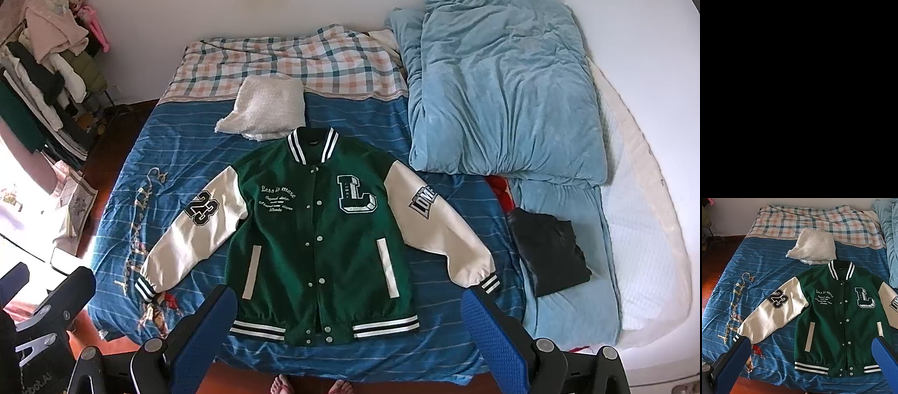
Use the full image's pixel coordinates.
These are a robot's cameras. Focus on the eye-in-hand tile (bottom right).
What's the minimum gripper opening that fits around the white folded towel near <812, 248>? (Unit: centimetres) Use a full sentence.
Side to side, the width of the white folded towel near <812, 248> is about 25.9 cm.
How far off is the green varsity jacket near <838, 317> from whoever took this picture? (Unit: centimetres) Use a full sentence.
The estimated depth of the green varsity jacket near <838, 317> from the camera is 70.7 cm.
Distance of the white folded towel near <812, 248> from the lens? (Unit: centimetres) Use a full sentence.
The white folded towel near <812, 248> appears at a camera distance of 87.0 cm.
How far into the scene is the blue striped bed cover near <718, 302>, counting from the camera? (Unit: centimetres) Use a full sentence.
Along the camera's viewing axis, the blue striped bed cover near <718, 302> is 75.0 cm out.
